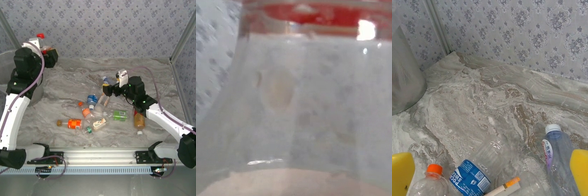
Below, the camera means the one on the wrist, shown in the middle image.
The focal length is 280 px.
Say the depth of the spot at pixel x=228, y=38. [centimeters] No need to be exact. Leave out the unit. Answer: 46
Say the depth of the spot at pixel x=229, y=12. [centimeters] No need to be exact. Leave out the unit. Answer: 44
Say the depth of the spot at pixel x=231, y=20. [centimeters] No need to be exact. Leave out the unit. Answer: 44
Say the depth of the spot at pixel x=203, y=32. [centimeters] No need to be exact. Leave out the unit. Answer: 45
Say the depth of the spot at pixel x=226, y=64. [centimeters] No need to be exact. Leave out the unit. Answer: 49
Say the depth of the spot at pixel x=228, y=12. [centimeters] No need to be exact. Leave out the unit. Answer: 44
